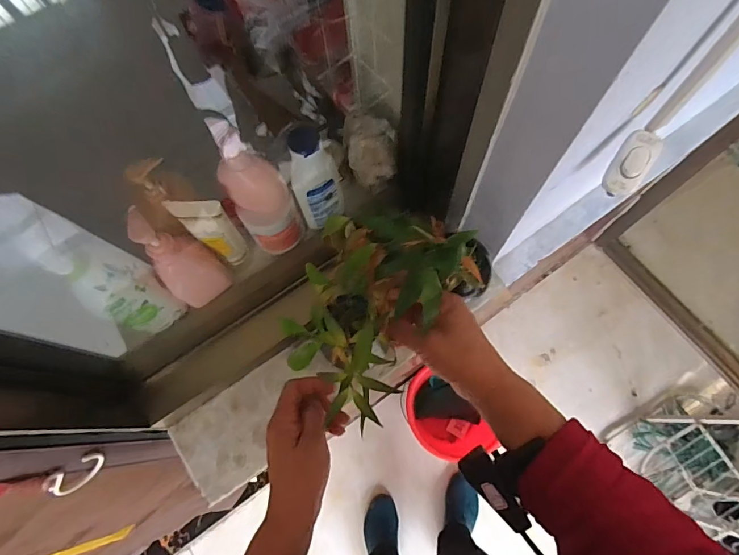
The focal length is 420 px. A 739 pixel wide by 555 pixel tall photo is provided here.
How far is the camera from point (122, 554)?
1190mm

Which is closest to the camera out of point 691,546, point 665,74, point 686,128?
point 691,546

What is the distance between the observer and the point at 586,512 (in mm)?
312

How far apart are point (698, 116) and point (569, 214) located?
0.540m

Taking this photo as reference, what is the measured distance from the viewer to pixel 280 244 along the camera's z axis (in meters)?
0.560

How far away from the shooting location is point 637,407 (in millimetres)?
1256

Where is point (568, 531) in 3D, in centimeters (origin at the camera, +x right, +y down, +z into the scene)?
(15.4, 19.7, 32.8)

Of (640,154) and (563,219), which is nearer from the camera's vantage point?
(640,154)

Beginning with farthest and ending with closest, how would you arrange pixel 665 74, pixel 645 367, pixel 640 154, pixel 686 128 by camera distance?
1. pixel 645 367
2. pixel 686 128
3. pixel 640 154
4. pixel 665 74

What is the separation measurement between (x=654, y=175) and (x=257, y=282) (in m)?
1.090

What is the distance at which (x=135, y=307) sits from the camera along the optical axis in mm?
456

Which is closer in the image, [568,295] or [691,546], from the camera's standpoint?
[691,546]

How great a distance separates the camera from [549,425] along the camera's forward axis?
1.104 ft

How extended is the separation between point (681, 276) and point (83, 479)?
69.81 inches

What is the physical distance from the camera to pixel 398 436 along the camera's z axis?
1.276m

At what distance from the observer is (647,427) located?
1.220m

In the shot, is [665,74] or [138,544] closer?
[665,74]

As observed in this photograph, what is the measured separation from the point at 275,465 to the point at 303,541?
68mm

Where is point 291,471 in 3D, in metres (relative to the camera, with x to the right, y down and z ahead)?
(-0.070, 0.173, 0.378)

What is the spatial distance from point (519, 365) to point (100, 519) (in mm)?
1089

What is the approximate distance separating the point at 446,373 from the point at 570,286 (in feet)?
3.740

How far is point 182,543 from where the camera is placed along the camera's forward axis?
1186 millimetres

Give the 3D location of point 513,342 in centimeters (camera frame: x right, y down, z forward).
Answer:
(44.3, 19.9, 130.6)
